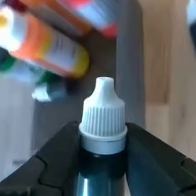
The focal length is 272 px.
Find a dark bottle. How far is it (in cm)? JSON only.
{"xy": [104, 117], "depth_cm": 9.0}
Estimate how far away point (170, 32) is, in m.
0.226
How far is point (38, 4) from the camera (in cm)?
21.6
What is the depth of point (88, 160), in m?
0.093
